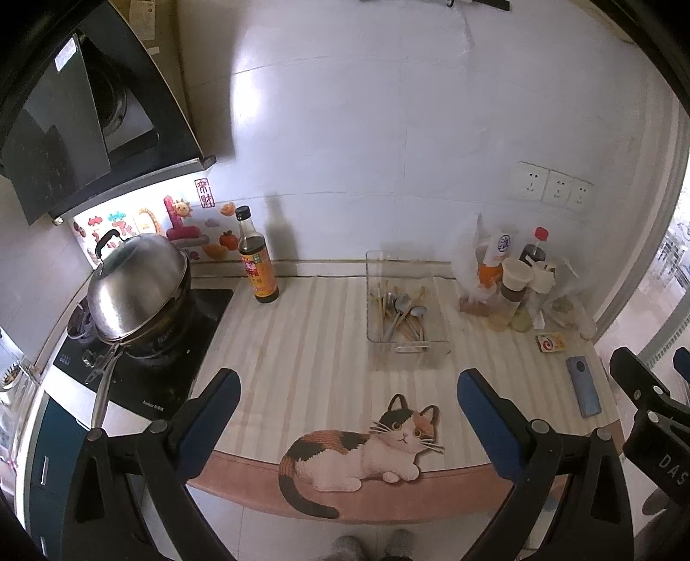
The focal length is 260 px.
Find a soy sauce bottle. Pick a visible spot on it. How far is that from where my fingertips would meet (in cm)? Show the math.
Where the fingertips would meet: pixel (347, 361), depth ≈ 13.1 cm
Soy sauce bottle: pixel (252, 248), depth ≈ 53.8 cm
Ahead = object depth - fingertip depth = 53.8 - 13.1 = 40.7 cm
Right of the fingertips ≈ -20.3 cm
Down from the fingertips ≈ -13.0 cm
Straight-line distance = √(ahead² + right² + down²) = √(40.7² + (-20.3)² + (-13.0)²) = 47.3 cm
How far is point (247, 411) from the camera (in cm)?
44.1
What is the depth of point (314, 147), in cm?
47.7
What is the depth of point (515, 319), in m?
0.55
